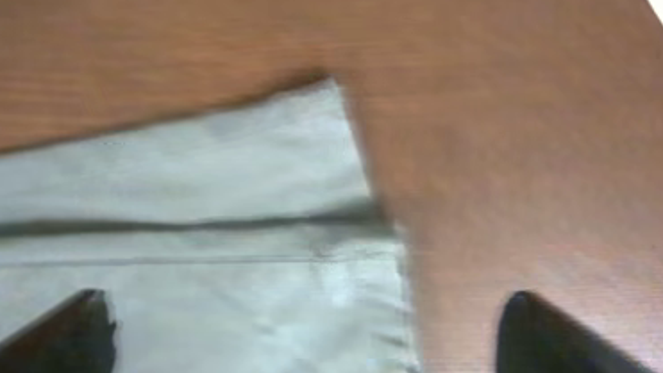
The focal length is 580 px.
Is the cloth at (204, 215) on the left or right of the gripper as seen in the photo?
=> Left
